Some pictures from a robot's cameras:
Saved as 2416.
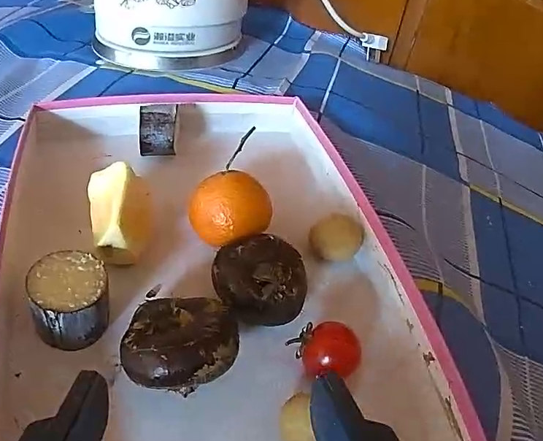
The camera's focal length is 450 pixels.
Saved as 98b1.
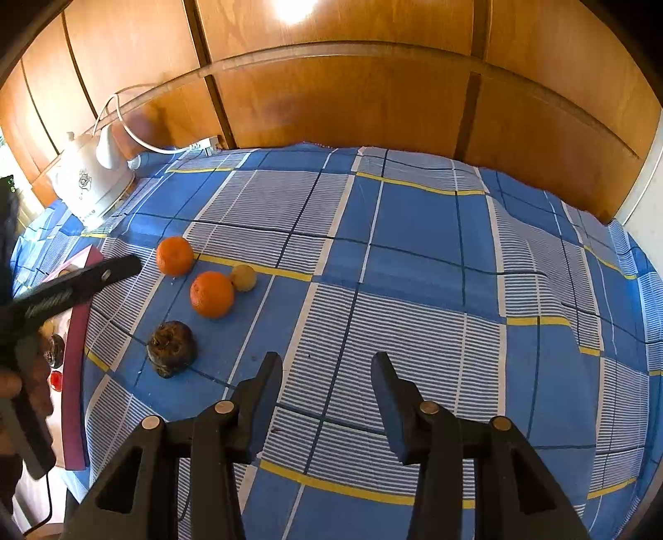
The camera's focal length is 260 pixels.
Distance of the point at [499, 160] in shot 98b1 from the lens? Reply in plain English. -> Depth: 28.2 centimeters.
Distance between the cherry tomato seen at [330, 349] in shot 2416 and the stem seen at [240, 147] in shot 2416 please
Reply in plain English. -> I'd say 16.7 centimeters.
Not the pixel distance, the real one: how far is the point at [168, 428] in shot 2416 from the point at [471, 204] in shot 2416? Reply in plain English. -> Roughly 28.4 centimeters.
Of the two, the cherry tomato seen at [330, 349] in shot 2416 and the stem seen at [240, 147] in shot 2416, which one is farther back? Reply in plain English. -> The stem sits farther back.
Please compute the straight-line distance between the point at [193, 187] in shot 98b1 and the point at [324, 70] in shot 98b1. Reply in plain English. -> About 24.7 centimeters, straight-line.
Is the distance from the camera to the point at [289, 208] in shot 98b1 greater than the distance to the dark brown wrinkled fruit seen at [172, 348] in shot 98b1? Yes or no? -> Yes
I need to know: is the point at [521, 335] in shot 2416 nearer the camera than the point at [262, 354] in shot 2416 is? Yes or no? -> No
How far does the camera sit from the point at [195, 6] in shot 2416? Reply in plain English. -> I'd estimate 35.1 centimeters.
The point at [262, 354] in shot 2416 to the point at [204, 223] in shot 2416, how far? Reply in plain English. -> That's roughly 6.9 centimeters.
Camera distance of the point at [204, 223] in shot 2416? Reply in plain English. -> About 21.7 centimeters from the camera.
